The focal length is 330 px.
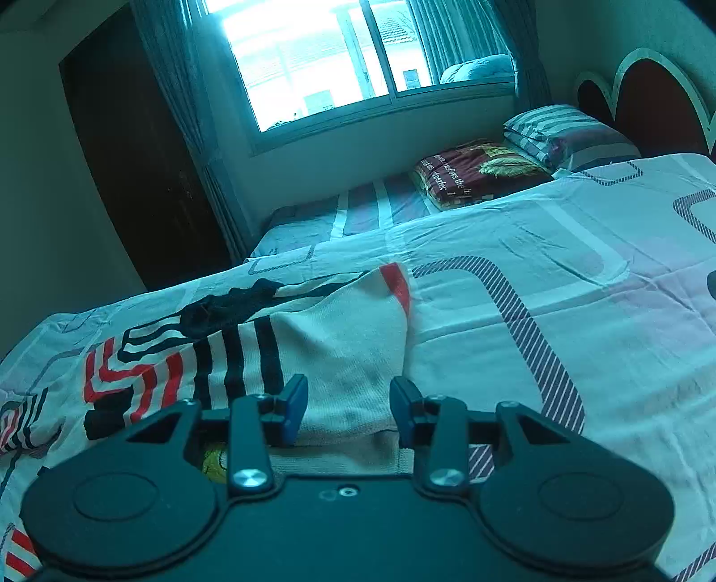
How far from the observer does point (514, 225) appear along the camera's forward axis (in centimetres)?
40.0

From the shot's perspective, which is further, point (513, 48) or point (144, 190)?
point (144, 190)

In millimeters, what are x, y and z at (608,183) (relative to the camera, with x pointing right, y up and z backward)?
(418, 200, -397)

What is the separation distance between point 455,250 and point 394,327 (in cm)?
15.7

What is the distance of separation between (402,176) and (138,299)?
1.588m

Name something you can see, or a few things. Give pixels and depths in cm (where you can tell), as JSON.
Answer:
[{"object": "folded maroon blanket", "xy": [474, 172], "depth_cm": 118.9}, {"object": "window", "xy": [313, 58]}, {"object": "cream garment", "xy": [344, 340], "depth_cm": 29.4}, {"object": "striped pillow", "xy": [564, 130], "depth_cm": 108.0}]

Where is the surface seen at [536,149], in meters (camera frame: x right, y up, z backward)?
(0.828, 0.700, -1.211)

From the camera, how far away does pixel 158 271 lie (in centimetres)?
216.7

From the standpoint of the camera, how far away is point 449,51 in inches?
84.41

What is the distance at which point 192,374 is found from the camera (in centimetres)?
31.1

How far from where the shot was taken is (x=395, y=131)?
170.8 cm

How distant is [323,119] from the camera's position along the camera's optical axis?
169.1cm

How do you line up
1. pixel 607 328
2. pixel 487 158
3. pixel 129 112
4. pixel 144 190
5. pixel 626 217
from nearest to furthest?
pixel 607 328
pixel 626 217
pixel 487 158
pixel 129 112
pixel 144 190

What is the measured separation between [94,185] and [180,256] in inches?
36.26

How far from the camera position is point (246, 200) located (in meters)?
1.892

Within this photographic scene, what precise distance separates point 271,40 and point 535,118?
155.1 cm

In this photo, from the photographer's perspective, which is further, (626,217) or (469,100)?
(469,100)

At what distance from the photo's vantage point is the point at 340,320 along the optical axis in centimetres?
31.9
